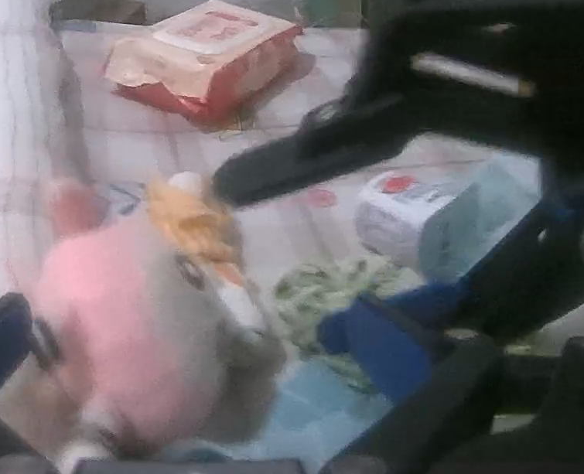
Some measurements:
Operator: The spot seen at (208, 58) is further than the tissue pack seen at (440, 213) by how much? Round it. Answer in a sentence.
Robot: How much farther the spot seen at (208, 58) is than the tissue pack seen at (440, 213) from the camera: 0.13m.
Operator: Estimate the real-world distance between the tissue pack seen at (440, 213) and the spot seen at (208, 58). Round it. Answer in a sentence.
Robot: Measured point to point, the tissue pack seen at (440, 213) and the spot seen at (208, 58) are 0.25m apart.
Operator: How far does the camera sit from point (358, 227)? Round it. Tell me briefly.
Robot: The picture puts point (358, 227) at a depth of 0.37m.
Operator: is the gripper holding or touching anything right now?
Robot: It doesn't look like it's holding anything; the jaws appear open and empty.
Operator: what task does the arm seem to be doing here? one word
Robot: Tidying
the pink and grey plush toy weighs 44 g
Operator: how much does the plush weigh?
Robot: 44 g
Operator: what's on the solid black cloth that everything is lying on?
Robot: The cloth isn't solid black, it's a pale one with faint lines and some coloured marks.
